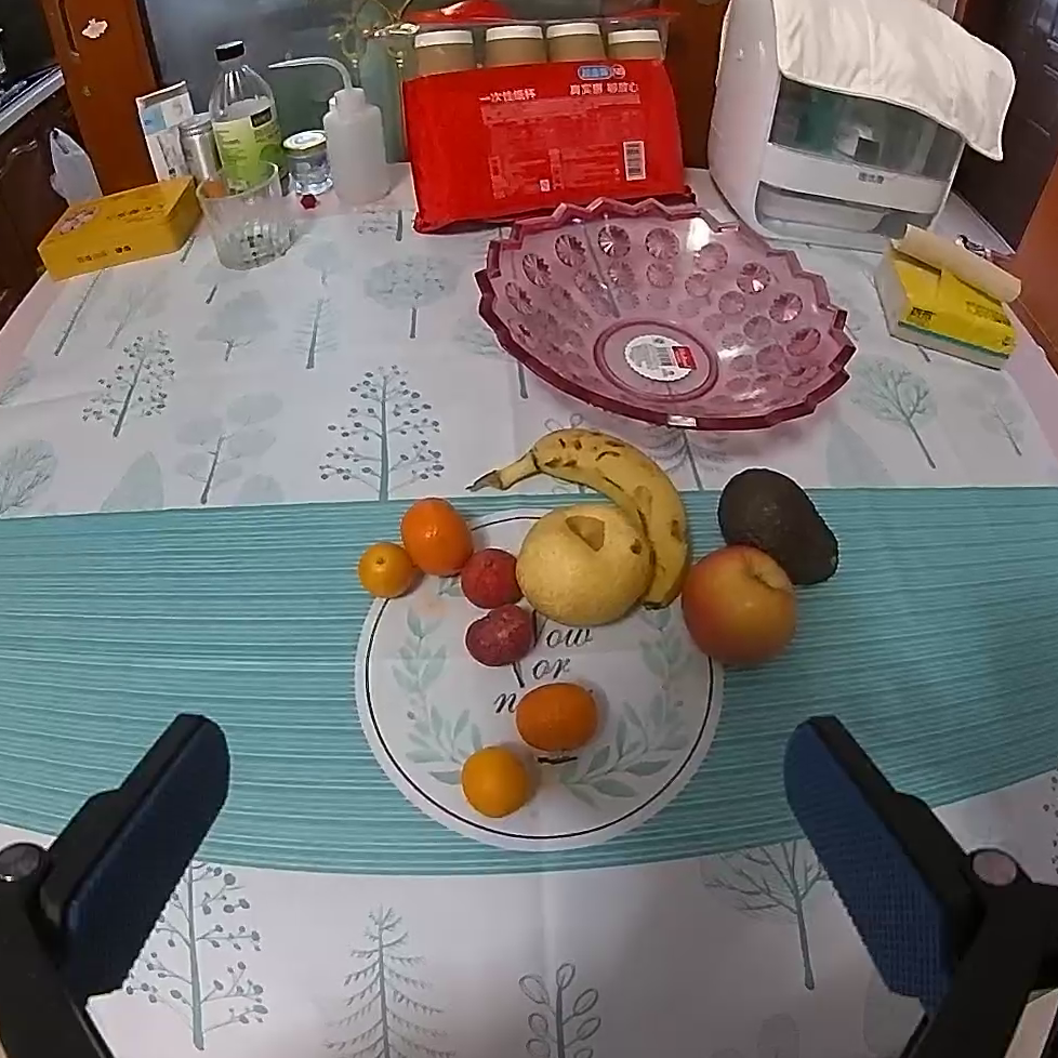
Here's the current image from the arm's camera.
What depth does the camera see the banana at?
Approximately 16.1 inches

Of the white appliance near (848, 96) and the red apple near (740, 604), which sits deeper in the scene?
The white appliance

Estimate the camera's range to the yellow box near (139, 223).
Approximately 22.9 inches

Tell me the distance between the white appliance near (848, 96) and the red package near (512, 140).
Approximately 13.1 inches

